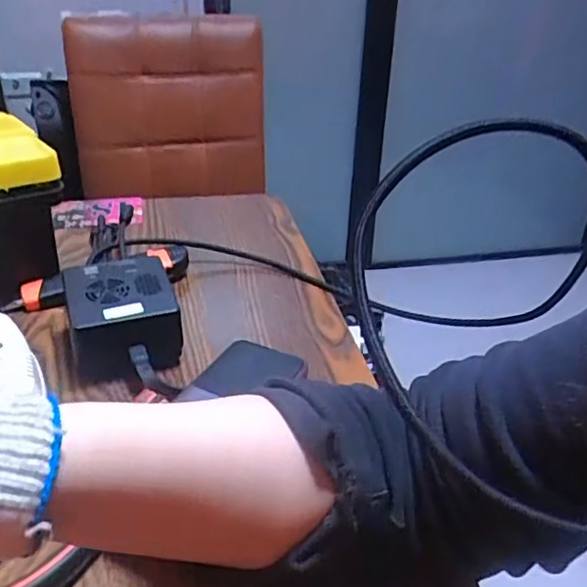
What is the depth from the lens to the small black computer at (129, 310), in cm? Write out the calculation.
Opposite edges: (101, 261), (123, 377)
Real span parallel to the image plane ≈ 8.6 cm
Span in the image = √((123 - 101)² + (377 - 261)²) = 118 px
Focal length ≈ 610 px
Depth = focal length × real span / span in the image = 610 × 8.6 / 118 = 44.5 cm
